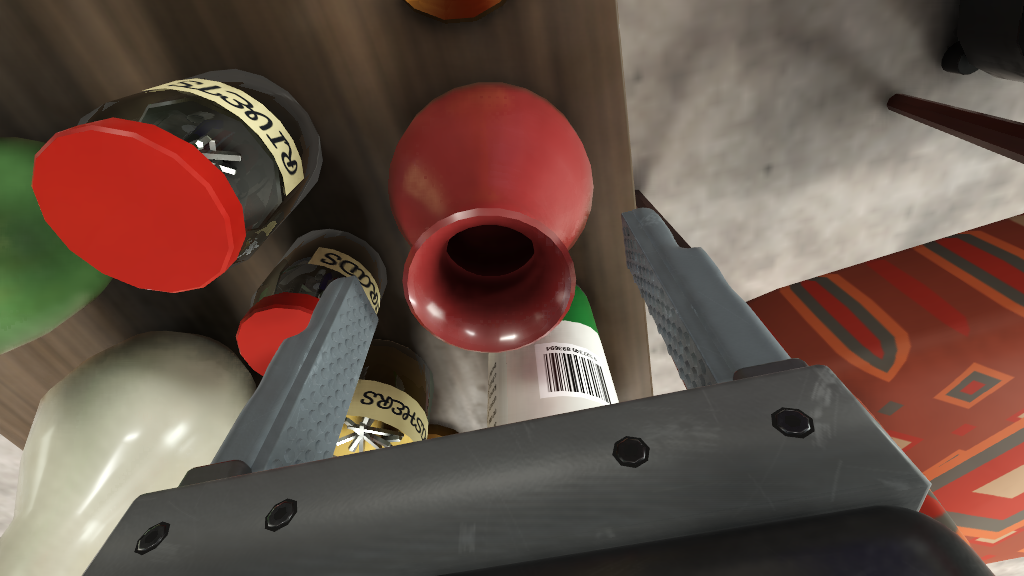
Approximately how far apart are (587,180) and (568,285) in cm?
7.2

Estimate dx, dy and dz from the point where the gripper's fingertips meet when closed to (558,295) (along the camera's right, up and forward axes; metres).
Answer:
(0.022, -0.009, -0.002)

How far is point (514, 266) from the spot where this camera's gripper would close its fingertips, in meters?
0.09

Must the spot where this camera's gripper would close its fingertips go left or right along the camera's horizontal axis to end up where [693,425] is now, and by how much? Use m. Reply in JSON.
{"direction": "right", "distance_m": 0.031}

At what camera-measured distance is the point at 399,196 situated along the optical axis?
19.3cm

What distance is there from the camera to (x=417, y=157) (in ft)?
0.59

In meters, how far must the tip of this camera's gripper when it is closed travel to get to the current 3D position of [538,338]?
0.03

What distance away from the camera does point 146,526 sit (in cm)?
7.0

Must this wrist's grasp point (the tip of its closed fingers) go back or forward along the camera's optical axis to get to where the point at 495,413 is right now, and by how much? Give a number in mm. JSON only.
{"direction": "forward", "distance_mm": 56}

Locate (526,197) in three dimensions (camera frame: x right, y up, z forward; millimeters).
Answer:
(5, 33, 165)

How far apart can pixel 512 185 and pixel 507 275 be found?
0.04 meters

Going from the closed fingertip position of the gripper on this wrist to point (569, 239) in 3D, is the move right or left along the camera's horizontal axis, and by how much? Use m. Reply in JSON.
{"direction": "right", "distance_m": 0.032}

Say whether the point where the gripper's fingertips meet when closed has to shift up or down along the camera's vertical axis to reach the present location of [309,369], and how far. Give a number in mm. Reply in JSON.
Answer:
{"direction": "down", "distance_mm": 27}

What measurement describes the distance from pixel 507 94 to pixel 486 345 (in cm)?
10.1

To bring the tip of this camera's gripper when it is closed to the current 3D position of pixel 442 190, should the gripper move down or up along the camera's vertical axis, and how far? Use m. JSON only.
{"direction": "up", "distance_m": 0.030}

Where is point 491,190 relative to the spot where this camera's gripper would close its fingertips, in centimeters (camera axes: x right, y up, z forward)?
(-0.1, 2.8, 0.6)

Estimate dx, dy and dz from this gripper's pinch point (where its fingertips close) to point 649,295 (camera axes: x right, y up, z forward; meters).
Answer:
(0.045, -0.008, -0.029)

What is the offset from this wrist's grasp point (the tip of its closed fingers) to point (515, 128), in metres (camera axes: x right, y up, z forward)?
(0.008, 0.055, 0.021)

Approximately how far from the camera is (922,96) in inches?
28.19

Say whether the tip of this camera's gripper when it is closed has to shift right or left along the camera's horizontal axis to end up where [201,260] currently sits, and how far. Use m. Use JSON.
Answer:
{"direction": "left", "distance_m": 0.107}
